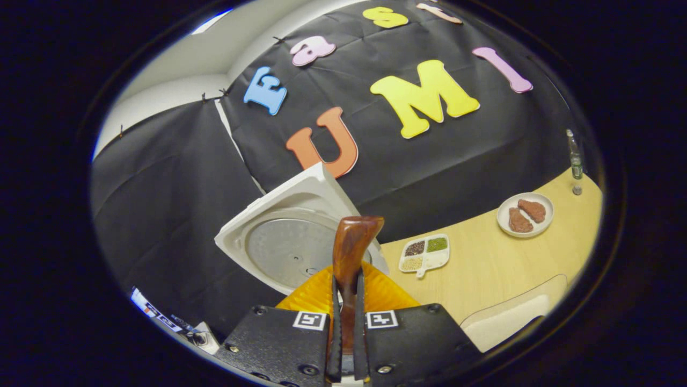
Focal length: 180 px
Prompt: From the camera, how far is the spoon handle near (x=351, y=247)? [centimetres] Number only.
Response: 10.8

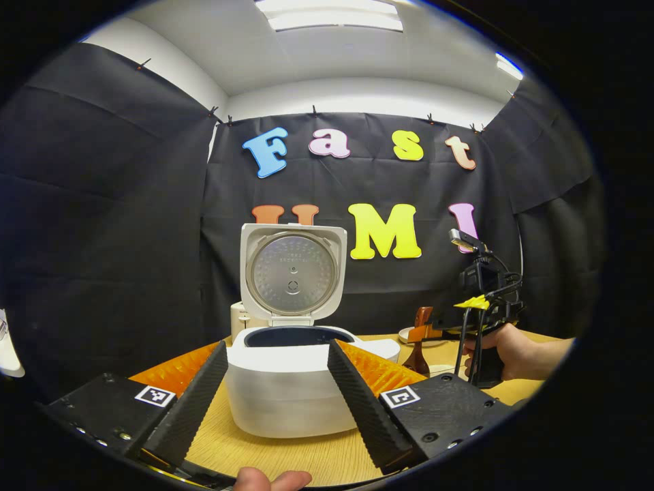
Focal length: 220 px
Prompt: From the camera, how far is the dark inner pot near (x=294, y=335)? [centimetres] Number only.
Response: 42.0

